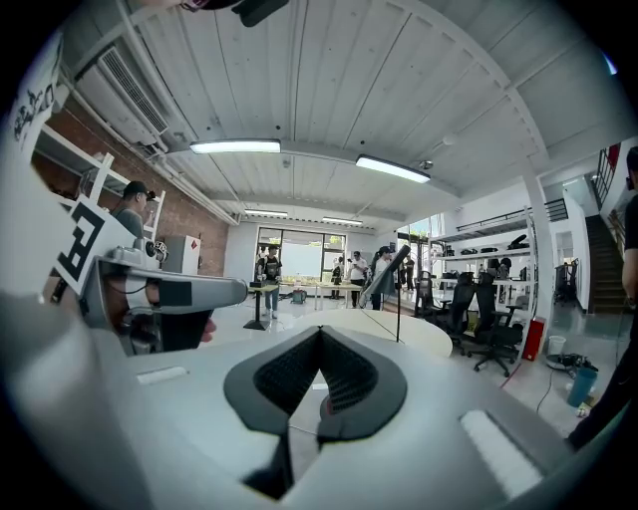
Operator: the spot at column 378, row 194 further than 4 m from cam
Return a boolean.
Robot: False
Operator: Of the two, the spot at column 408, row 132 and the spot at column 257, row 192, which is closest to the camera?
Robot: The spot at column 408, row 132
Operator: Find the depth of the spot at column 255, row 181.
Robot: 2.53 m
Operator: Say the depth of the spot at column 233, row 241.
Robot: 4.10 m
Operator: Is the spot at column 342, row 149 more in the foreground than the spot at column 379, row 171? Return a boolean.
Robot: True
Operator: From the spot at column 255, row 181, how far is the spot at column 408, row 132?
Robot: 2.54 m
Operator: need distance the spot at column 378, row 194 to the spot at column 257, row 192
Robot: 2.50 m
